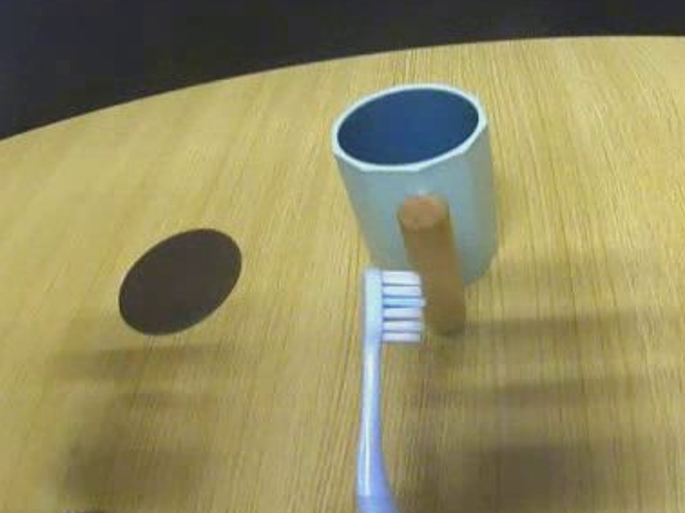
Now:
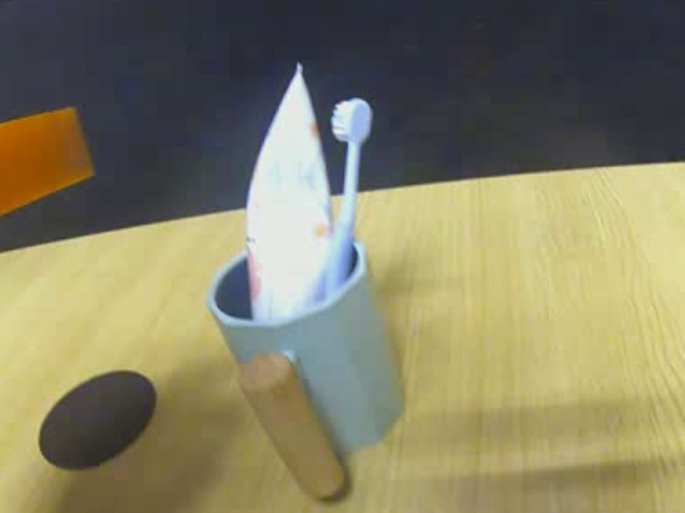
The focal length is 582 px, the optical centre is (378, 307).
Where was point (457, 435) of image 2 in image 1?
[549, 270]
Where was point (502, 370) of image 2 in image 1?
[580, 215]
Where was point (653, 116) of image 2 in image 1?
out of view
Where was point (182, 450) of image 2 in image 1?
[284, 301]
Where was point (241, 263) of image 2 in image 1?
[366, 107]
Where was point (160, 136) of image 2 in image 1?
[199, 6]
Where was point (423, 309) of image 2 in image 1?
[494, 160]
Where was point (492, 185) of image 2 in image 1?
[534, 50]
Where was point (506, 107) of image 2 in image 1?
out of view
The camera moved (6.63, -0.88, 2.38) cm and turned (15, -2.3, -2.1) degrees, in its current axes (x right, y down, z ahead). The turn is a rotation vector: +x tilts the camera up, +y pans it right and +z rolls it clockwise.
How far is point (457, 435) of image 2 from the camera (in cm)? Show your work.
In image 1: (549, 270)
Lens distortion: too large to triangulate
Depth ≈ 27.0 cm
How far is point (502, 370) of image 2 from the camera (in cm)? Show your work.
In image 1: (580, 215)
Lens distortion: too large to triangulate
Depth ≈ 29.8 cm
